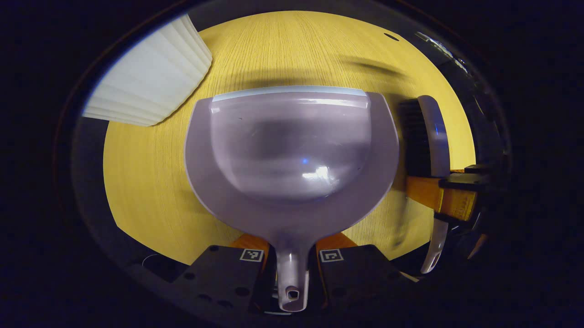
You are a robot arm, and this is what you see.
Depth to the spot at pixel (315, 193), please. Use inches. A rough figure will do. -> Somewhere near 5 inches.
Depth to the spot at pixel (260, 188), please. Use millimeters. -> Somewhere near 138 millimeters.
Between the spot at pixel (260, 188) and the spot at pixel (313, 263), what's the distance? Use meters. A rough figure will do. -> Estimated: 0.09 meters.
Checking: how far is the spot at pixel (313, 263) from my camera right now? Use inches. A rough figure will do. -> It's roughly 3 inches from the lens.
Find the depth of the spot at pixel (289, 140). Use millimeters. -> Looks like 136 millimeters.
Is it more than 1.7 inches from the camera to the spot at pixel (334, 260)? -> Yes.
